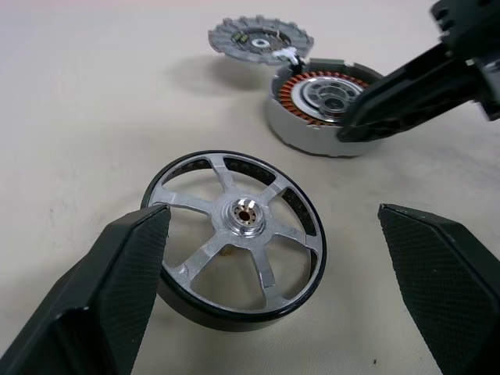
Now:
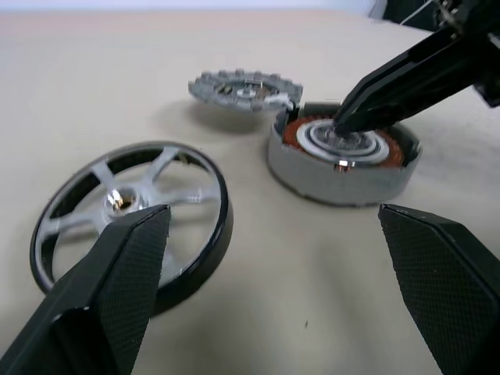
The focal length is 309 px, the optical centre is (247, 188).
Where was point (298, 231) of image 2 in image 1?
hidden
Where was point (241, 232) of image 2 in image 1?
hidden
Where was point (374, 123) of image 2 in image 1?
moved
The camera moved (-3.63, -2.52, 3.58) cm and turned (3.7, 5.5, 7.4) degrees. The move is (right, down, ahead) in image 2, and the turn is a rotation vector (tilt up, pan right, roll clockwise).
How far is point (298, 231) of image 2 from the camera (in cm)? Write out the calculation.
Same point in image 1: hidden, so can't triangulate
Estimated depth: about 15.7 cm
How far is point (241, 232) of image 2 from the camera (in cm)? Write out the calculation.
Same point in image 1: hidden, so can't triangulate
Estimated depth: about 15.4 cm
